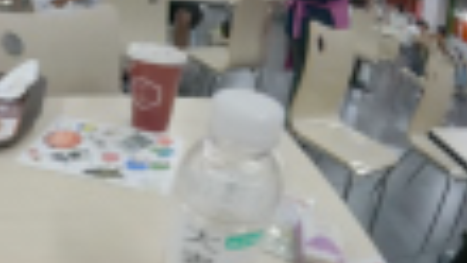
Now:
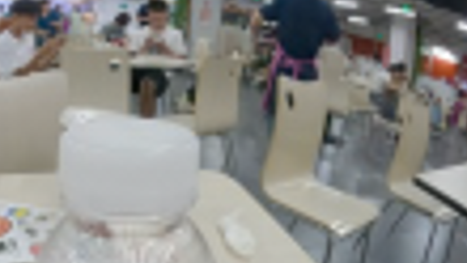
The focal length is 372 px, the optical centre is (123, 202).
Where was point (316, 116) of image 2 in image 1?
[344, 62]
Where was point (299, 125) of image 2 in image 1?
[327, 68]
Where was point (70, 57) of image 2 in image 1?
out of view
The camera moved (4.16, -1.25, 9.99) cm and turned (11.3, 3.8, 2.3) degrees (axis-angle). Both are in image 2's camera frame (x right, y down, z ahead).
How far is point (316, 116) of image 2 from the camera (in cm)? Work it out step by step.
Match in image 1: (344, 62)
Lens distortion: too large to triangulate
Depth by eye ≈ 140.7 cm
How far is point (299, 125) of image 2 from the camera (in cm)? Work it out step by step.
Match in image 1: (327, 68)
Lens distortion: too large to triangulate
Depth by eye ≈ 135.6 cm
